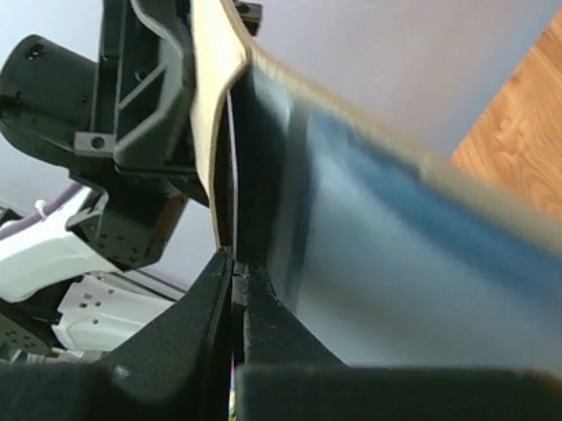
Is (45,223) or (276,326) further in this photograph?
(45,223)

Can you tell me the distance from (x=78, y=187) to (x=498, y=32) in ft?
1.620

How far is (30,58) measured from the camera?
33.1cm

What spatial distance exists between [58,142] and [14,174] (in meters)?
0.589

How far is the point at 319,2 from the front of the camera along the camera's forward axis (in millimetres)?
682

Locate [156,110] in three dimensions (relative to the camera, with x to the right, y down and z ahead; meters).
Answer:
(-0.051, -0.041, 0.236)

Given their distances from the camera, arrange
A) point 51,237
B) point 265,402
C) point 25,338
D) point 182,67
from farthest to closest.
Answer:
point 25,338 > point 51,237 > point 182,67 > point 265,402

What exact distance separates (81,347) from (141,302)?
0.243 ft

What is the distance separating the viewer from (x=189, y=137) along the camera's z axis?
23.1cm

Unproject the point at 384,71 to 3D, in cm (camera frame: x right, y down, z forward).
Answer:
(12.6, -17.0, 71.5)

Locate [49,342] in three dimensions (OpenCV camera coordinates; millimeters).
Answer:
(-225, 128, 569)

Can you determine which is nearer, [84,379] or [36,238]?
[84,379]

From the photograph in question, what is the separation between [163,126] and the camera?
0.736ft

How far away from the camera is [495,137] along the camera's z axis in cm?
63.0

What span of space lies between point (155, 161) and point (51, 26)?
577 mm

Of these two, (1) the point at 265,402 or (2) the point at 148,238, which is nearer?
(1) the point at 265,402

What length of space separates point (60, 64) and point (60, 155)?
0.054 metres

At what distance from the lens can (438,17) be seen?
2.194 feet

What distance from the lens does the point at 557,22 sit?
61.5 cm

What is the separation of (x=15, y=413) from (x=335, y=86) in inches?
28.67

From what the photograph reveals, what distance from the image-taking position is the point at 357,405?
0.107 feet

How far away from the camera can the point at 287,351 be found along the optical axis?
0.083 m

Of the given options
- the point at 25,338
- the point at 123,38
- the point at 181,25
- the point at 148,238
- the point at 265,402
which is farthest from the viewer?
the point at 25,338
